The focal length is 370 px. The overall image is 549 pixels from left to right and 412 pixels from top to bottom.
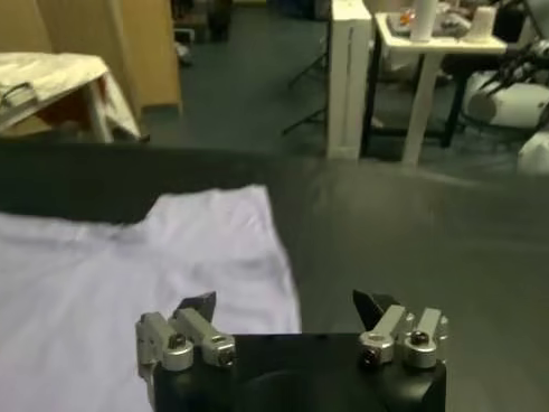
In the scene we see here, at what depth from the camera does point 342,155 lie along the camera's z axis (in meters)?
1.341

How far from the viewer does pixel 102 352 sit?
12.88 inches

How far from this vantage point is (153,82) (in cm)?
264.0

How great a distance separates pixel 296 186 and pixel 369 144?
6.248ft

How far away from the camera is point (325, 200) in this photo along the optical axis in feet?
1.662

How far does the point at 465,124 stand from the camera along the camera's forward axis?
2472 millimetres

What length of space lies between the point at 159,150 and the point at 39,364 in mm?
398

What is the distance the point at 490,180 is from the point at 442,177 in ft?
0.217

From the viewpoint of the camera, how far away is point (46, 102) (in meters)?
1.008

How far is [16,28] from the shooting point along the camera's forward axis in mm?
2070

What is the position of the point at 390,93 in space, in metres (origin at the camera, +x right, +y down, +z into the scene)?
(0.957, -0.924, 3.054)

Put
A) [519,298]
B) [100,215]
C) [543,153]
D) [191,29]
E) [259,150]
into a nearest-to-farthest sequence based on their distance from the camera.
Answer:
[519,298] < [100,215] < [543,153] < [259,150] < [191,29]

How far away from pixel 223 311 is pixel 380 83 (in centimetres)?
329.7

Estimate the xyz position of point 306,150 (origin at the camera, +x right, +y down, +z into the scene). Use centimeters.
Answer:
(20.1, -34.3, 230.3)

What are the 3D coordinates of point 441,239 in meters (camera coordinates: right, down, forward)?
(0.198, 0.039, 0.439)

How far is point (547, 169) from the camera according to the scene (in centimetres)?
165.3

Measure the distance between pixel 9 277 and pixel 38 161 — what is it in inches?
11.07

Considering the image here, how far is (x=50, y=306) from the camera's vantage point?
36.9 centimetres

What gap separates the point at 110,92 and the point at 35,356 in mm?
1124

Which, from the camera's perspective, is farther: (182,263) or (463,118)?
(463,118)

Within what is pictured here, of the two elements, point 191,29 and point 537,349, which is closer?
point 537,349

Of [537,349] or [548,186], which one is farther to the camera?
[548,186]

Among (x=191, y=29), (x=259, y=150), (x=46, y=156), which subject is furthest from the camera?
(x=191, y=29)
